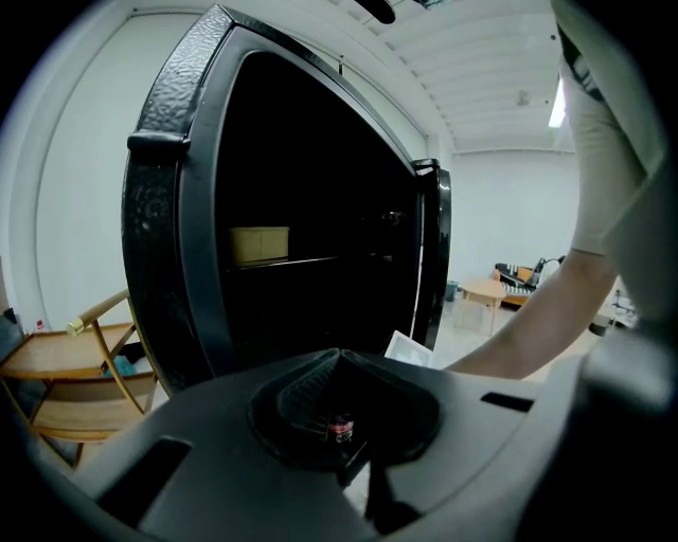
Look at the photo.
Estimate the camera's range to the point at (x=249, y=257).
0.201 m.

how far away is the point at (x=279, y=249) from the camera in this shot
0.234 m.

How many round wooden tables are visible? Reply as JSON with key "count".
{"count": 1}

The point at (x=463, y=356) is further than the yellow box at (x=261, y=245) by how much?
0.879 m.

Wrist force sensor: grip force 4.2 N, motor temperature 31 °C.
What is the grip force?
The grip force is 4.2 N.

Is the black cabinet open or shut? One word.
Open

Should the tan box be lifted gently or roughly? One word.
Gently

